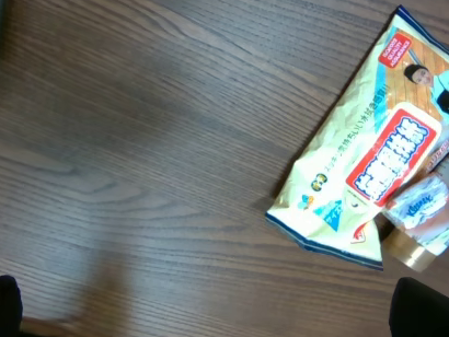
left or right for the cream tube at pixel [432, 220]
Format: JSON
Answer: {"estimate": "right"}
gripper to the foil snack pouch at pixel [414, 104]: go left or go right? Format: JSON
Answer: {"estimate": "right"}
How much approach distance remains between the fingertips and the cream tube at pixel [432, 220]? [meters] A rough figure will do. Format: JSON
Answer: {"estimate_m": 0.23}
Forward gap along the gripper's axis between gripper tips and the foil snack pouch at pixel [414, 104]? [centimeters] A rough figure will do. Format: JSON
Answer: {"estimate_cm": 26}
